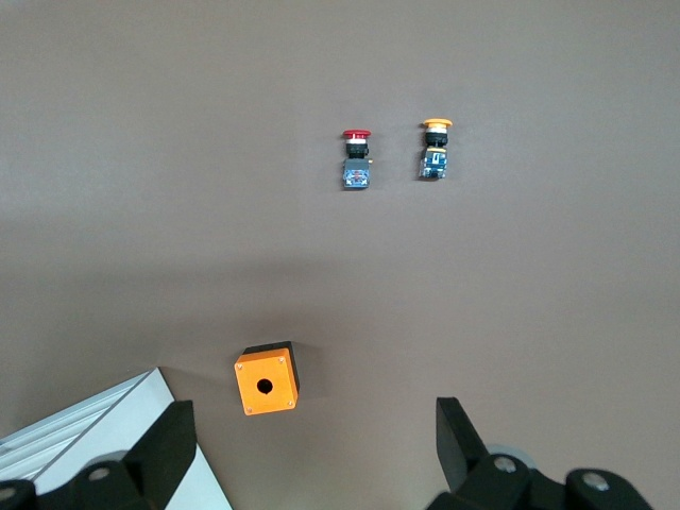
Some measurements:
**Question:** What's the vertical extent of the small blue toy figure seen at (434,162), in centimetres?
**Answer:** 3.4 centimeters

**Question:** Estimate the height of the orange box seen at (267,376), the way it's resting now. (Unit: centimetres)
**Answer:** 6.3 centimeters

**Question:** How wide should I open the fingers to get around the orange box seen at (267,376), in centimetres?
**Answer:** 8.1 centimeters

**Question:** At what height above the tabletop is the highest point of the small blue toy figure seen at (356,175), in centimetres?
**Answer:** 2.8 centimeters

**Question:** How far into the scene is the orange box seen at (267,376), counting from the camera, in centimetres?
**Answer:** 56.0 centimeters

